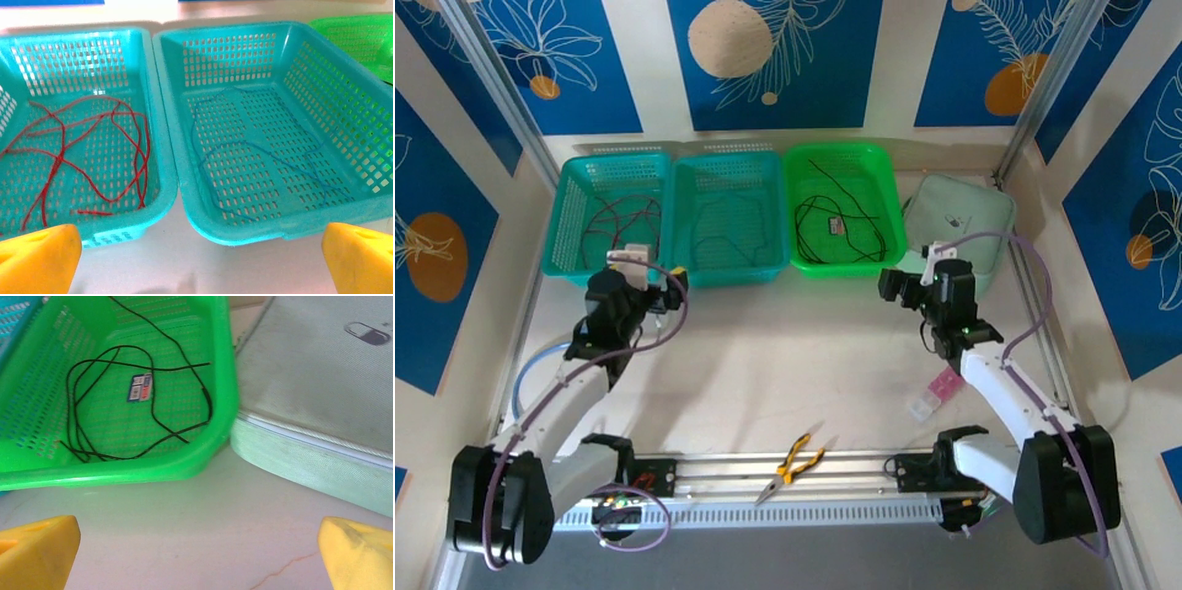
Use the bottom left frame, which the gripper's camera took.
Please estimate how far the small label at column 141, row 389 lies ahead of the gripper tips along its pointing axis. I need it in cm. That'd be 27.5 centimetres.
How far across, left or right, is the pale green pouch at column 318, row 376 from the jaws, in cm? My estimate is 9.7 centimetres right.
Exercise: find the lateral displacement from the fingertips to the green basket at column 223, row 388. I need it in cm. It's 2.0 centimetres right.
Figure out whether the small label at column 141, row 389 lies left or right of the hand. Pretty sure it's left.
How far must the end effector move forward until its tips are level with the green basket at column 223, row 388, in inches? 4.7 inches along the approach axis.
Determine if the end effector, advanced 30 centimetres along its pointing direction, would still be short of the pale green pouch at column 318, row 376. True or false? false
